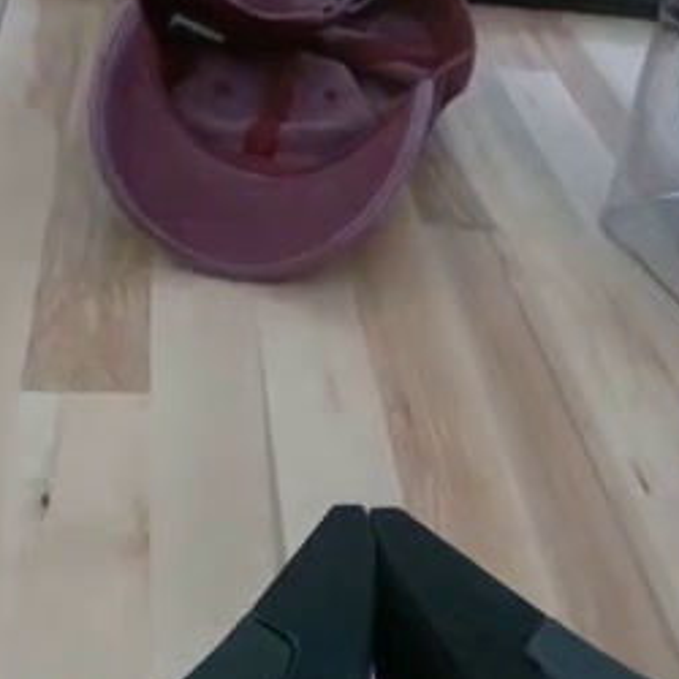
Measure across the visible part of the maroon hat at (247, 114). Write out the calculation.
Physical size ≈ 15.8 cm
Opposite edges: (93, 114), (435, 114)
Size in the image = 435 − 93 = 342 px
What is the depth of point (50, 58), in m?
0.51
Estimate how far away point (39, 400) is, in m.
0.32
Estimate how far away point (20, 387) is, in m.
0.32
